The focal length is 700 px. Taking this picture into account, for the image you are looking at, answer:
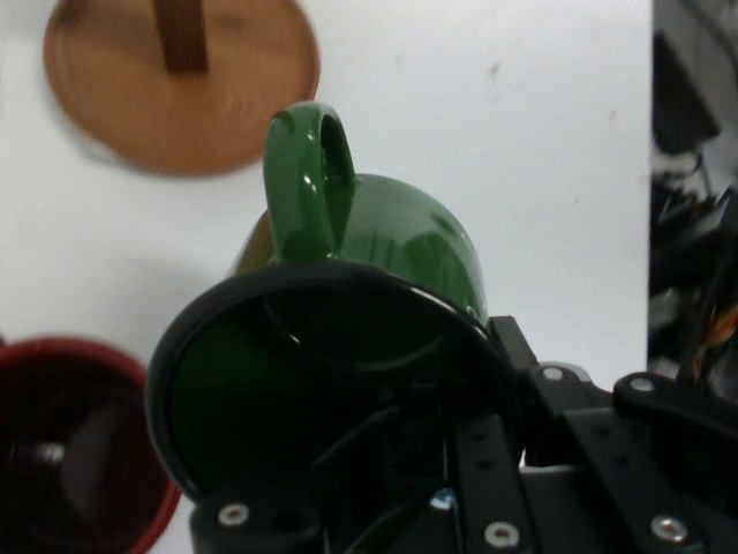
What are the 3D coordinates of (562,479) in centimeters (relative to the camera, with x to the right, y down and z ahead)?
(3.2, 3.4, 11.8)

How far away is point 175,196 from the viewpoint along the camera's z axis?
0.39 meters

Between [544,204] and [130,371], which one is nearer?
[130,371]

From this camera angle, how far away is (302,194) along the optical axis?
14.2 centimetres

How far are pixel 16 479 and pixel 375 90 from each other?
29.2 centimetres

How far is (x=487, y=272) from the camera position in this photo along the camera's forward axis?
0.42 meters

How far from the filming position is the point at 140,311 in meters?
0.37

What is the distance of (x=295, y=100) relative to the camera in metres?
0.41

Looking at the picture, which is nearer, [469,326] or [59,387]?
[469,326]

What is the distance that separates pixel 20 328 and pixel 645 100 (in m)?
0.41

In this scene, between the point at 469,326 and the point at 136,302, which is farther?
the point at 136,302

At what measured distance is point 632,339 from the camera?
42.3 centimetres

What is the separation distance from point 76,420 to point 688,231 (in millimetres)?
691

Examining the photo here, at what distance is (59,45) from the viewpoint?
379 millimetres

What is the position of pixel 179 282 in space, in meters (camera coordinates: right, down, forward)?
(-0.104, 0.003, 0.382)

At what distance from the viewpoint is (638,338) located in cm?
42.4

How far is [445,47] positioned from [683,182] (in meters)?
0.75

